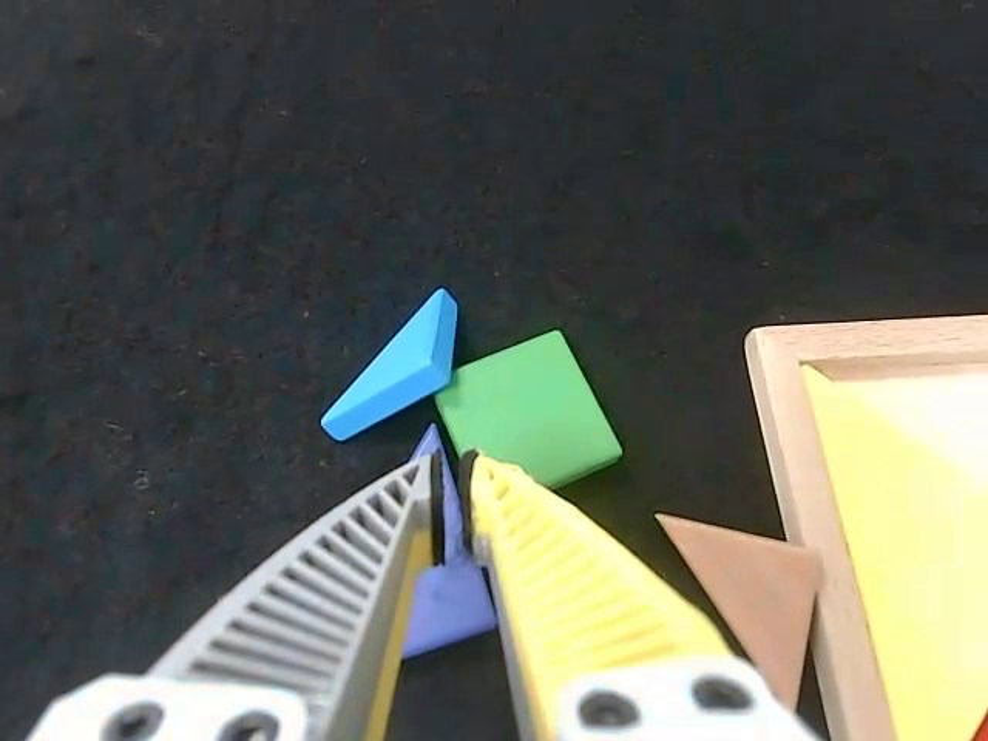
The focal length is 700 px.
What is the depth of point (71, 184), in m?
0.206
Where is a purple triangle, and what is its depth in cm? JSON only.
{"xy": [445, 599], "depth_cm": 14.9}
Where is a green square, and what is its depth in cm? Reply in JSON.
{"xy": [528, 408], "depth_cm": 16.7}
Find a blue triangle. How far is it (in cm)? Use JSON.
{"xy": [397, 372], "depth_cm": 16.4}
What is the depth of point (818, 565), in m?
0.156
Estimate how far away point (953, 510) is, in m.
0.165
